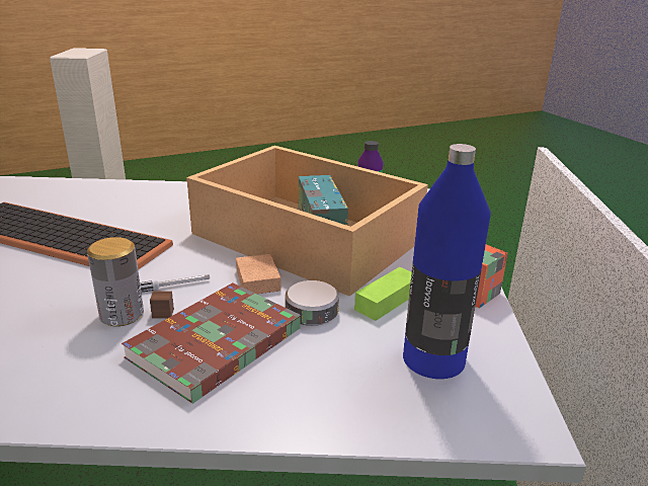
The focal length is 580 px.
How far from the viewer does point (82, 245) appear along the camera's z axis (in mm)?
1068

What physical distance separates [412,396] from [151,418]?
0.33 meters

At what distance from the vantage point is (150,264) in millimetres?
1044

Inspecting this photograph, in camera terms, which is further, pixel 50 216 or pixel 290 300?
pixel 50 216

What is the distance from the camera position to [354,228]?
92.0cm

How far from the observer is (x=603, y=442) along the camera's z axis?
3.257 ft

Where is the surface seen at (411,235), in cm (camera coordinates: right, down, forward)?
(16.7, -1.5, 110.4)

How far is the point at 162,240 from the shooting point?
1093 millimetres

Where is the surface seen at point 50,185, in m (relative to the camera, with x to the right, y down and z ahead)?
(-0.649, -0.136, 1.368)

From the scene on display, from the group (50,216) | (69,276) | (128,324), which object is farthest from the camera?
(50,216)

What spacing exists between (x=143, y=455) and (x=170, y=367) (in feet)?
0.40

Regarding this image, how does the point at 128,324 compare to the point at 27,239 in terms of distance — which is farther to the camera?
the point at 27,239

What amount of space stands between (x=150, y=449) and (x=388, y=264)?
0.54 m

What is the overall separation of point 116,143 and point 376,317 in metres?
1.66

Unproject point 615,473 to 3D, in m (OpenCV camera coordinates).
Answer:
(0.479, 0.379, 0.951)

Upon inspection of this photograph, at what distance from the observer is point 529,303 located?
4.555 feet

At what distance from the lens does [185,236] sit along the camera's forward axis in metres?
1.15

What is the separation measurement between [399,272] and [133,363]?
17.44 inches

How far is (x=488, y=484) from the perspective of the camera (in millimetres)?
1431

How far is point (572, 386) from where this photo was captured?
1.13 m

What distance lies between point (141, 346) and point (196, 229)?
390 mm

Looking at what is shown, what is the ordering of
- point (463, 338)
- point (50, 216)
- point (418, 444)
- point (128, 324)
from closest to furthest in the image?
point (418, 444) → point (463, 338) → point (128, 324) → point (50, 216)
